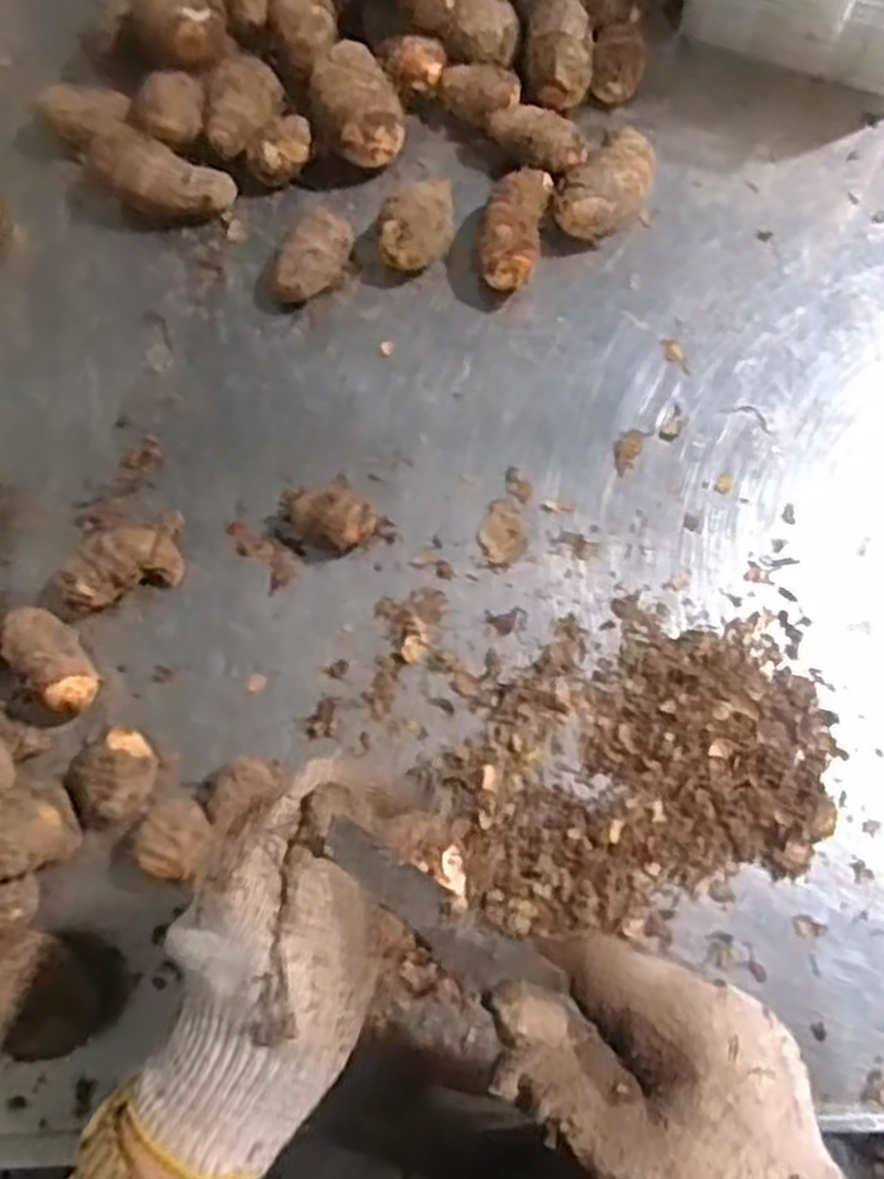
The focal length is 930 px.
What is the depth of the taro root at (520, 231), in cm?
60.2
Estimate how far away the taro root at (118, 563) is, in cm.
54.8
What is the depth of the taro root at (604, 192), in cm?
61.0
